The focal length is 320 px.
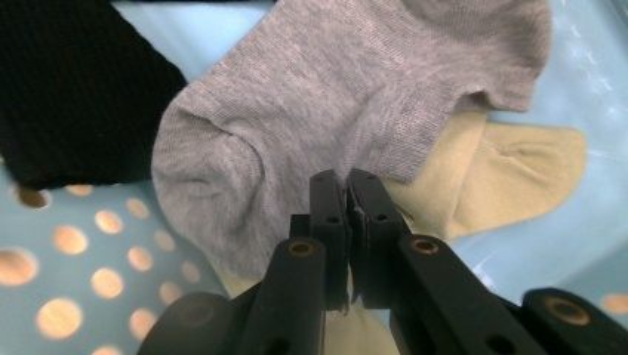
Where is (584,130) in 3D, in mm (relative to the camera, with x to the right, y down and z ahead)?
(112, -19, 132)

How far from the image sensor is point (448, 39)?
0.10m

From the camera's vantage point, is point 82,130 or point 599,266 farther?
point 599,266

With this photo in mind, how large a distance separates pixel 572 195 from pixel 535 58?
76 mm

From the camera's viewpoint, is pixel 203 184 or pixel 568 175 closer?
pixel 203 184

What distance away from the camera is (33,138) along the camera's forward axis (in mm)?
88

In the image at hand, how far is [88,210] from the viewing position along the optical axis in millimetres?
95

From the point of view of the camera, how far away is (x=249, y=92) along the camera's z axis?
93 mm

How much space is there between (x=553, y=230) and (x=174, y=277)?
0.507 feet

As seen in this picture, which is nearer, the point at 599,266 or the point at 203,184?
the point at 203,184

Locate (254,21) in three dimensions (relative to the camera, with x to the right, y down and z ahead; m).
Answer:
(-0.023, -0.061, 0.125)

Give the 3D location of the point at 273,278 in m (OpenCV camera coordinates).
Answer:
(-0.008, 0.019, 0.061)

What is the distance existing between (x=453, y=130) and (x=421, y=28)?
0.105 feet

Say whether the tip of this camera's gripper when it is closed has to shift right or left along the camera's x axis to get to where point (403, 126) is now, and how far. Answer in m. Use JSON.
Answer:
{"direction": "right", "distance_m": 0.017}

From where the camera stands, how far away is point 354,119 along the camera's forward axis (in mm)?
99

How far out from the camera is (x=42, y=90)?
0.10m

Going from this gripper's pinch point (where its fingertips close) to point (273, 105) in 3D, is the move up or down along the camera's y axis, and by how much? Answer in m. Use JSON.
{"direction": "up", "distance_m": 0.028}

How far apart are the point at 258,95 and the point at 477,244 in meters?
0.11

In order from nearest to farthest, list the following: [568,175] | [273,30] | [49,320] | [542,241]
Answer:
[49,320], [273,30], [568,175], [542,241]

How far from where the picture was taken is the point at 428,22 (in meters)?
0.10

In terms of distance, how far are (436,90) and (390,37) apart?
0.02 m

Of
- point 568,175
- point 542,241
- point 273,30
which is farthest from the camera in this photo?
point 542,241

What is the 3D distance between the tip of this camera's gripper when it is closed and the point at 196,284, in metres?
0.06

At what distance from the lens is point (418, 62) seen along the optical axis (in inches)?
3.77

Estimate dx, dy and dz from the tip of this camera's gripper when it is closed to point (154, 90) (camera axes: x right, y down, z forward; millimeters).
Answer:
(-68, -39, 7)

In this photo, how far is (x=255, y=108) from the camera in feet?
0.31

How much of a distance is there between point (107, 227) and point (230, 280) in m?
0.04
